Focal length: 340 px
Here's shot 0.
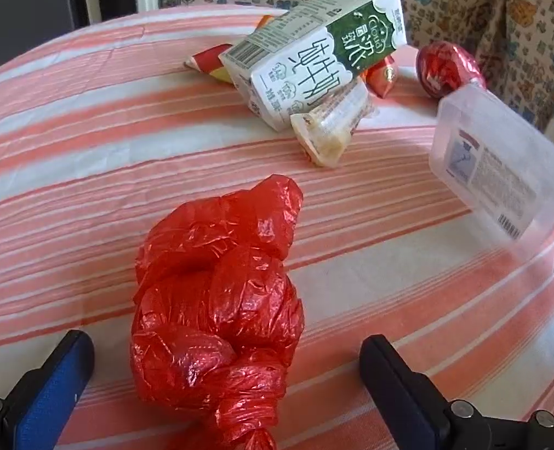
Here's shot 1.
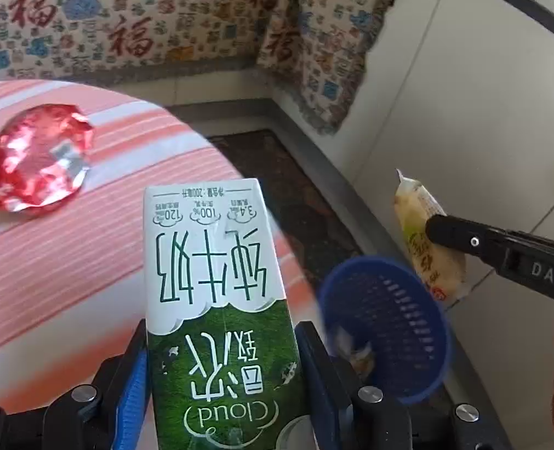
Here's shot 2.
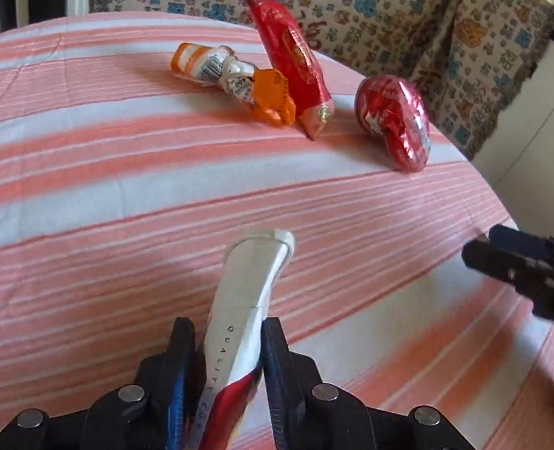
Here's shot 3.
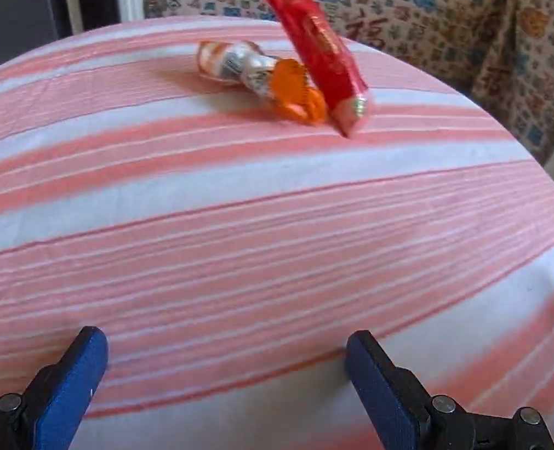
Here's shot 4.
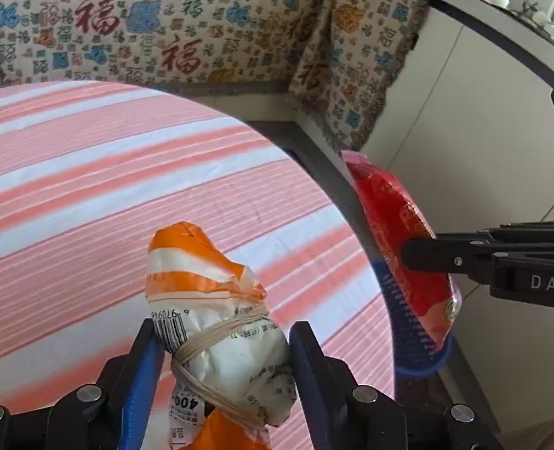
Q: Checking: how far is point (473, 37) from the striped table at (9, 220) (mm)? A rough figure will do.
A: 949
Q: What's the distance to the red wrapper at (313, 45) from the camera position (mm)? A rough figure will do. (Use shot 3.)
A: 199
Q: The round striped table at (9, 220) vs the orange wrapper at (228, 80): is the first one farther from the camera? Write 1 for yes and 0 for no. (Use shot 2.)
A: 0
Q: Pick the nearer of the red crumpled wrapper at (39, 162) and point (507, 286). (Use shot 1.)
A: red crumpled wrapper at (39, 162)
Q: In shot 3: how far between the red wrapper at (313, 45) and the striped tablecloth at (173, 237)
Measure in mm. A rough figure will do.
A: 152
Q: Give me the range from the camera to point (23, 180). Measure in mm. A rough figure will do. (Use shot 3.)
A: 150
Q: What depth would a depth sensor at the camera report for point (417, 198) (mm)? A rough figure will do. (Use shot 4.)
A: 907
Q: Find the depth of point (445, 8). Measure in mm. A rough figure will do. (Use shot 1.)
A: 555
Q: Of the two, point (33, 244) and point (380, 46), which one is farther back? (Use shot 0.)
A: point (380, 46)
